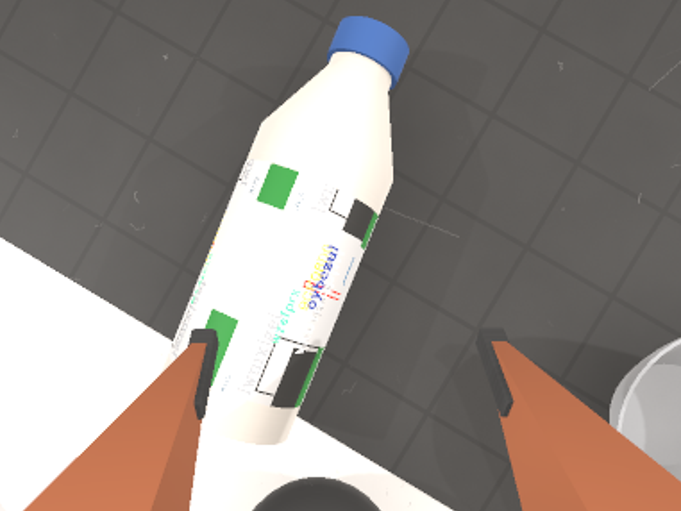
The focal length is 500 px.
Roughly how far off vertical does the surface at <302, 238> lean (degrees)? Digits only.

76

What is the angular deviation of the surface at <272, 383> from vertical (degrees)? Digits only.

56

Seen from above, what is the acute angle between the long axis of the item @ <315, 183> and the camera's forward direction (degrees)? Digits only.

25

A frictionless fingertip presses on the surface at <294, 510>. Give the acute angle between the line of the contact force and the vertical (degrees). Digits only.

65

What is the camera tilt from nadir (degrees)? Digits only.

4

